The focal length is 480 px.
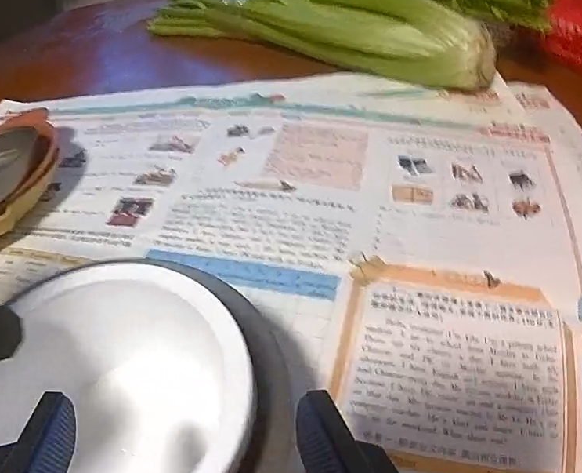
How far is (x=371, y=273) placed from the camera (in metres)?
0.237

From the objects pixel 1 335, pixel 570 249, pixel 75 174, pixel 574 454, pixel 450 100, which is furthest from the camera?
pixel 450 100

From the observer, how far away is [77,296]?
163mm

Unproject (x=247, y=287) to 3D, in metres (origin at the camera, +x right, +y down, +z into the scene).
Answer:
(-0.021, 0.025, 0.235)

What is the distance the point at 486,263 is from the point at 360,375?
0.310ft

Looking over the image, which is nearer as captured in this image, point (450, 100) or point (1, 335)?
point (1, 335)

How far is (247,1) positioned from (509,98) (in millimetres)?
264

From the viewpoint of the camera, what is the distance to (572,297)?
8.66 inches

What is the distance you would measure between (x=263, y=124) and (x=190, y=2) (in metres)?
0.263

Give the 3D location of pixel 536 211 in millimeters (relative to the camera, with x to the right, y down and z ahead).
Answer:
(151, -17, 265)

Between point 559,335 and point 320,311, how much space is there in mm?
121

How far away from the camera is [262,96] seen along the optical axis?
379 mm

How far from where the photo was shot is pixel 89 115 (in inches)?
15.49

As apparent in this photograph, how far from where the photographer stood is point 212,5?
18.83 inches

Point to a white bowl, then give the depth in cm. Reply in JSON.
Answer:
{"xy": [113, 402], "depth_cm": 16.4}

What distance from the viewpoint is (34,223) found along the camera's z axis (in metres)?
0.287

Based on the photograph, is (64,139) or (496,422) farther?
(64,139)

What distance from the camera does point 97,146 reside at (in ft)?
1.162

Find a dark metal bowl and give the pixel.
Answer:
(256,434)
